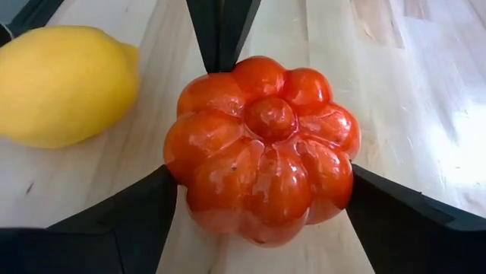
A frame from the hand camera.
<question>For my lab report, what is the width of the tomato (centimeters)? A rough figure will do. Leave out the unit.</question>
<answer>6</answer>
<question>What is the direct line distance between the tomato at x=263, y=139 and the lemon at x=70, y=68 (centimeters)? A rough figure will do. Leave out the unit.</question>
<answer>8</answer>
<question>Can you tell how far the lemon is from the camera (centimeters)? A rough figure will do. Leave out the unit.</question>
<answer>10</answer>
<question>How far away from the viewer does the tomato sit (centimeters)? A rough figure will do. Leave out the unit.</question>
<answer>8</answer>
